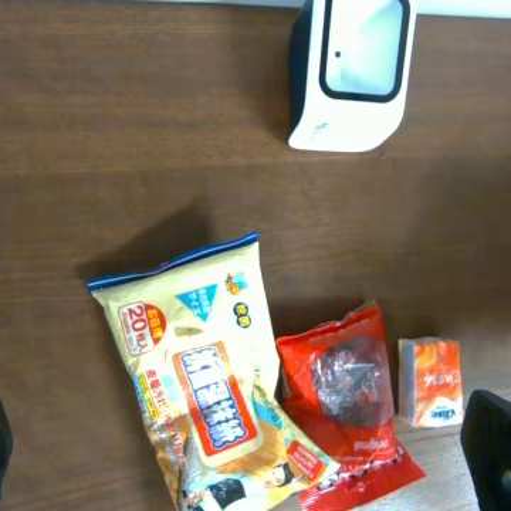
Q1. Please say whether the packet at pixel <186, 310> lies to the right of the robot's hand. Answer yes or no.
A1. No.

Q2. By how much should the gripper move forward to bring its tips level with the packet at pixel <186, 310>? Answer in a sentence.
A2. Looking down the gripper's axis, the fingertips are behind the packet at pixel <186, 310> by 9.0 inches.

